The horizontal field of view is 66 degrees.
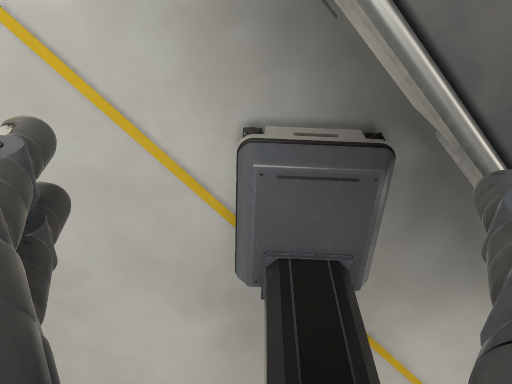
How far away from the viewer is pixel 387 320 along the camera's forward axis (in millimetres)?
1808

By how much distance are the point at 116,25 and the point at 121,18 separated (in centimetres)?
2.7

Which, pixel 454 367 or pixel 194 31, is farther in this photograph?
pixel 454 367

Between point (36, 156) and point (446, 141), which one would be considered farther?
point (446, 141)

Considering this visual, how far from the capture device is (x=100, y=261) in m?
1.678

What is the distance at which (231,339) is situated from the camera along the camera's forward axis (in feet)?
6.239

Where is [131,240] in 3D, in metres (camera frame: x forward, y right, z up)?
(1.617, -0.511, -0.199)

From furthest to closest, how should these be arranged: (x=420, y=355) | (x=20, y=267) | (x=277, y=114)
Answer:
(x=420, y=355) > (x=277, y=114) > (x=20, y=267)

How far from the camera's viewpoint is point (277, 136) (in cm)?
121.4

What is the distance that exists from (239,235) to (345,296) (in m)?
0.398

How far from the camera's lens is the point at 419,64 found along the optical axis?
311mm

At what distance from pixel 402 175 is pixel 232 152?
2.043 feet

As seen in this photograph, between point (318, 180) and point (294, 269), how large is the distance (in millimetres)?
293

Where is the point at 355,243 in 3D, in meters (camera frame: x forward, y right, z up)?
(1.270, 0.321, -0.166)

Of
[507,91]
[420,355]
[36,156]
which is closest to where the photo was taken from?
[36,156]

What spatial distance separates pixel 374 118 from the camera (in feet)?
4.362

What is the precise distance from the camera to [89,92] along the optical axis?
1303 mm

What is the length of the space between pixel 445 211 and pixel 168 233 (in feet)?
3.562

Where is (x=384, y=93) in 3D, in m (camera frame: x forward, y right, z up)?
(1.286, 0.419, 0.321)

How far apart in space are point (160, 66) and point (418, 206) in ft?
3.468

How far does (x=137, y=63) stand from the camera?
4.132ft

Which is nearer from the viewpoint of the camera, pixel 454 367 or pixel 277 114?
pixel 277 114

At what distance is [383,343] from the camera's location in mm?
1887
